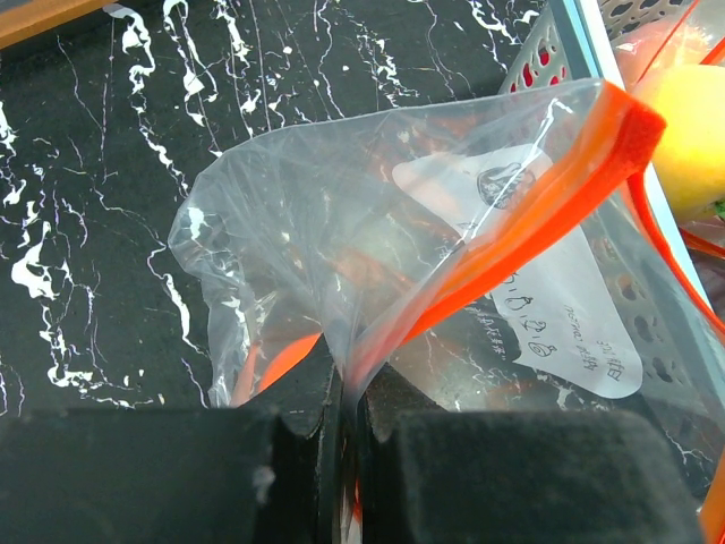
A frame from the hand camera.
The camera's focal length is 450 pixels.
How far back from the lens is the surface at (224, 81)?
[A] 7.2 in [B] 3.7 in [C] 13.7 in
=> [C] 13.7 in
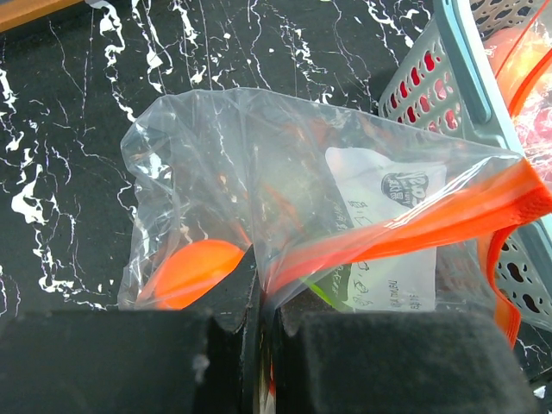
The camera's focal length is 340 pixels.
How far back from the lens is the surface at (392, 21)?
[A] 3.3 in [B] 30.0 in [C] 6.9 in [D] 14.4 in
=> [D] 14.4 in
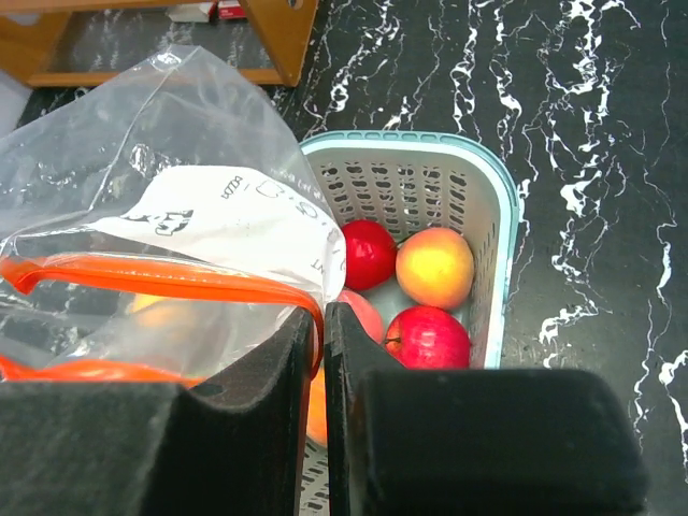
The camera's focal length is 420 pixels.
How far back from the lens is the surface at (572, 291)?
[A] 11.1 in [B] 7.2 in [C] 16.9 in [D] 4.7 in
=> [C] 16.9 in
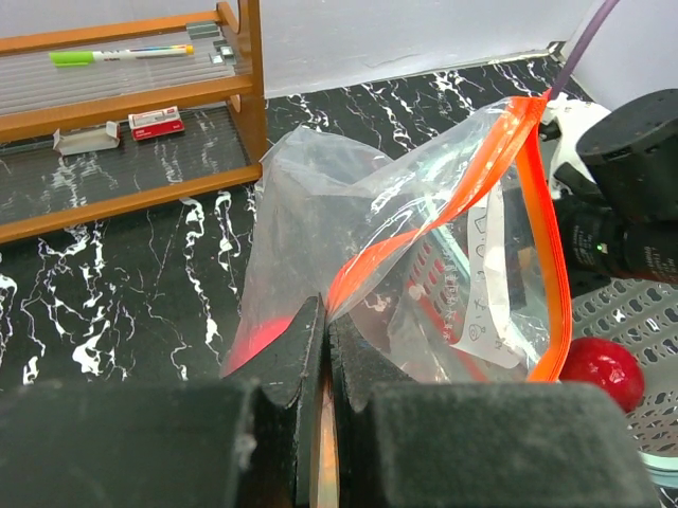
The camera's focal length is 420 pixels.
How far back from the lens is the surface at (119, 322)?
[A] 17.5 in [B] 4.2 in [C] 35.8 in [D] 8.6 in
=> [A] 17.5 in
